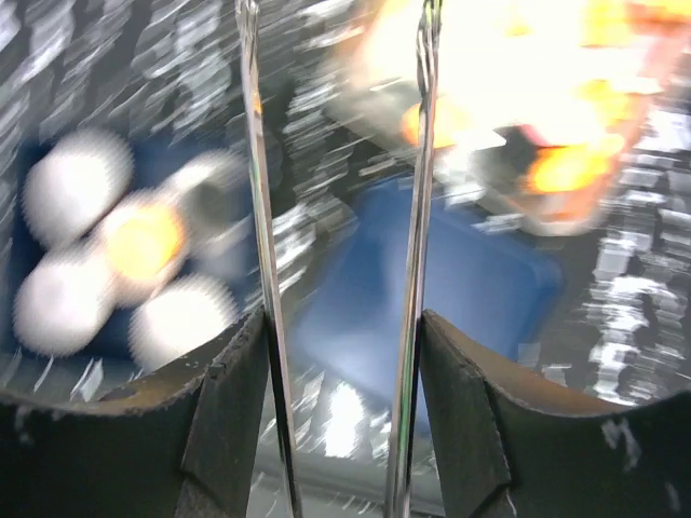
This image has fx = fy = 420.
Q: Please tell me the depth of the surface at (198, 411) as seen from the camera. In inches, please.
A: About 3.1 in.
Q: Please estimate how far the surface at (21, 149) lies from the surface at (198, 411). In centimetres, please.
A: About 41.8 cm.
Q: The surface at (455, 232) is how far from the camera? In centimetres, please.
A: About 37.4 cm.
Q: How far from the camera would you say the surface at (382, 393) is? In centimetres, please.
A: About 38.0 cm.
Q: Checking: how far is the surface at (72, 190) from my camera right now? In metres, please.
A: About 0.363 m.
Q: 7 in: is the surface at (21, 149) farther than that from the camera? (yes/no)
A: Yes.
